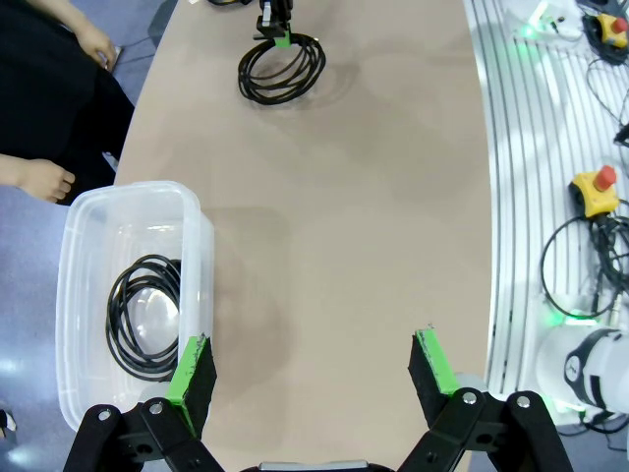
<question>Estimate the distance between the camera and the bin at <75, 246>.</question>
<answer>42.1 cm</answer>
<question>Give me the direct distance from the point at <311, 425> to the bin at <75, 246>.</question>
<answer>40.4 cm</answer>
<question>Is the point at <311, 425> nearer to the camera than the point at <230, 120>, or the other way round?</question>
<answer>The point at <311, 425></answer>
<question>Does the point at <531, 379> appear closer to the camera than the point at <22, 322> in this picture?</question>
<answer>Yes</answer>
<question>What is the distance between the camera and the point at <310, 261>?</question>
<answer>46.8 cm</answer>
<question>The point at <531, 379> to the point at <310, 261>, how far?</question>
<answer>44.3 cm</answer>
